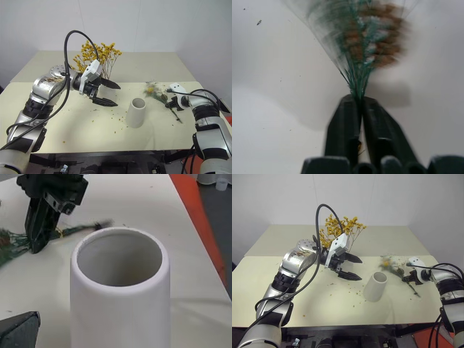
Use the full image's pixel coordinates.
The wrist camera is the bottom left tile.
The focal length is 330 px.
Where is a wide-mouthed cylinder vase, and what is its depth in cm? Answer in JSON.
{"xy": [119, 324], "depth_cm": 18.7}
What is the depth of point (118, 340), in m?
0.20
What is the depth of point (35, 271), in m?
0.38
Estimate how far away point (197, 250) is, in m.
0.40
